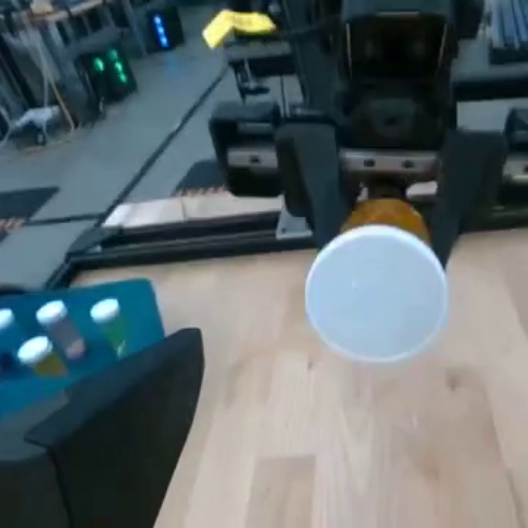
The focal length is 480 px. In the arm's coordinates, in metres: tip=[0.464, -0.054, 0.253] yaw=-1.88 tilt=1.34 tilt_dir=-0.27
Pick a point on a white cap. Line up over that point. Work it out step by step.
White cap: pixel (376, 294)
Going straight down, the gripper lands: below the image
Error right in the image: about 0.002 m
Error up in the image: about 0.036 m
Image right, in the arm's axes = (cos(yaw), sin(yaw)) = (cos(-1.88), sin(-1.88)) = (-0.304, -0.953)
Image up, in the arm's axes = (-sin(yaw), cos(yaw)) = (0.953, -0.304)
Move = error right * image right + error up * image up = 0.002 * (-0.304, -0.953) + 0.036 * (0.953, -0.304) = (0.034, -0.013) m
Goal = tip + move = (0.464, -0.054) + (0.034, -0.013) = (0.498, -0.067) m
Distance to move = sqrt(0.034^2 + (-0.013)^2) = 0.036 m
Lined up before moving (within 0.02 m)? 0.036 >= 0.02, so no
